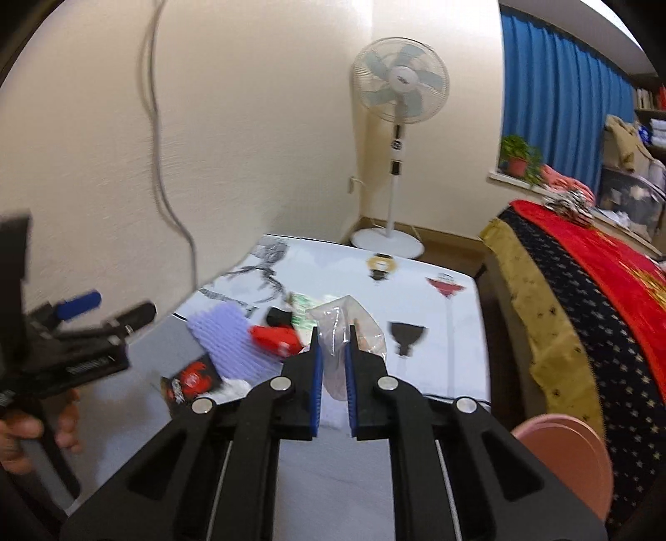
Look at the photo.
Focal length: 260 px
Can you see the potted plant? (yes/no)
yes
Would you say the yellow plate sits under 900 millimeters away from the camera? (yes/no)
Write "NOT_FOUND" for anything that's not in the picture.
NOT_FOUND
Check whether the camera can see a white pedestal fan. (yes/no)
yes
